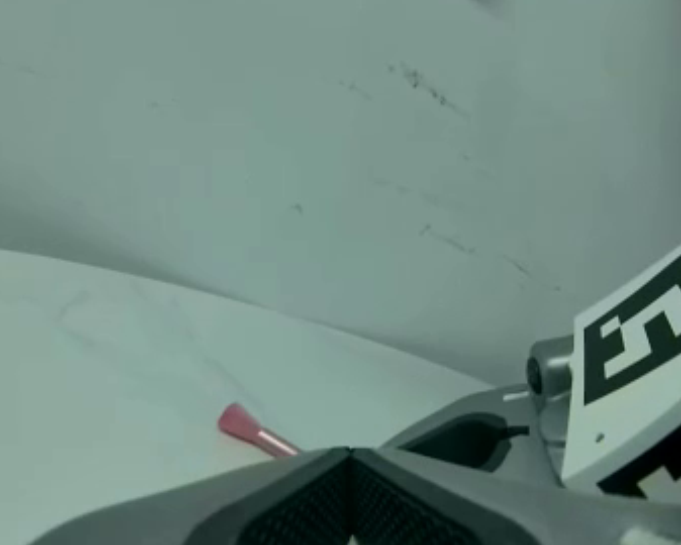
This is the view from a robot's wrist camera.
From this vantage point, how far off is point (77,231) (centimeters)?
28.0 cm
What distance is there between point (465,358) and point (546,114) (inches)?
15.4 in
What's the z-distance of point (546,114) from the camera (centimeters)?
36.1 cm
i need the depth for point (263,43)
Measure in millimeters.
271 mm
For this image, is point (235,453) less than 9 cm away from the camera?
No
